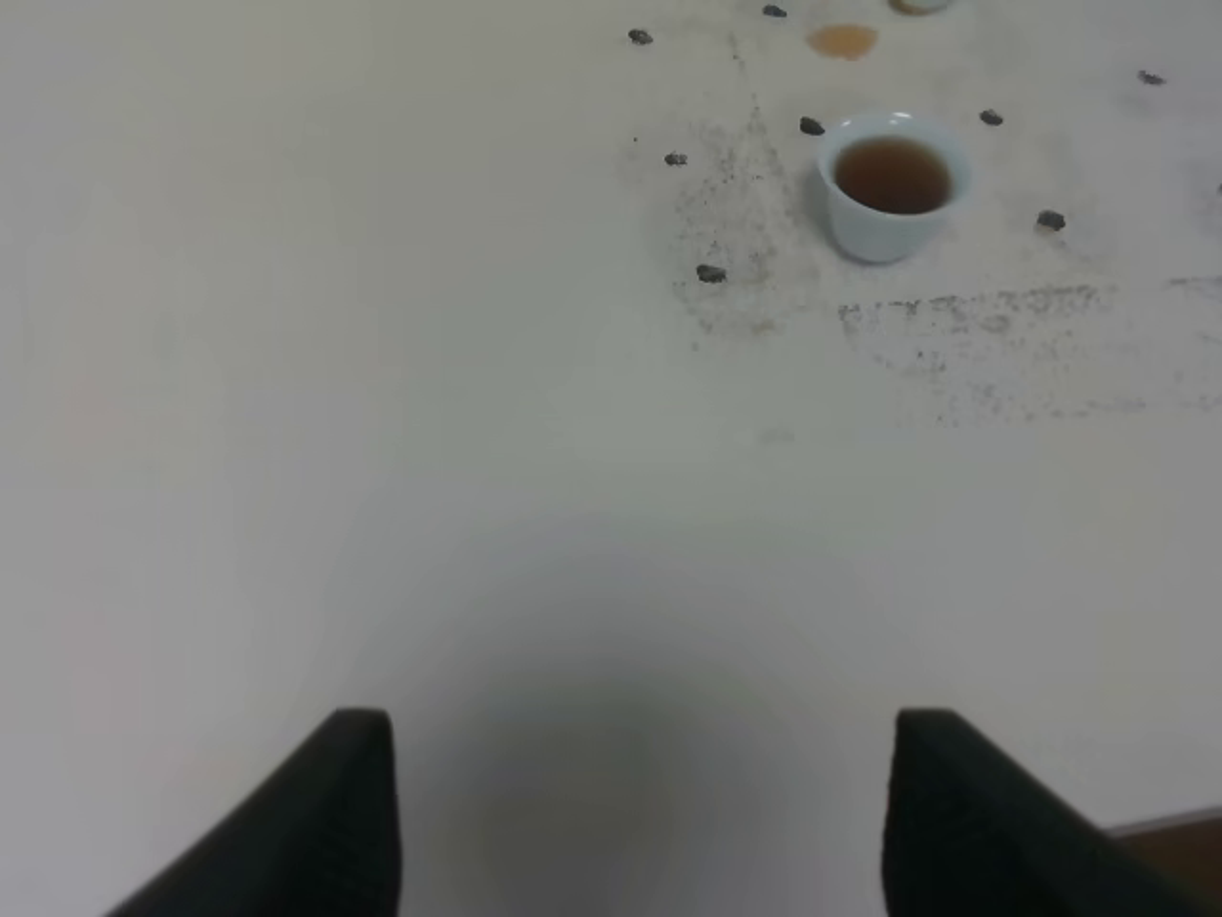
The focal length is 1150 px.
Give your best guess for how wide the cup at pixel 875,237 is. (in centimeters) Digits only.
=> 5.2
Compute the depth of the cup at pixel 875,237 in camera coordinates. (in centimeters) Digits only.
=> 42.9
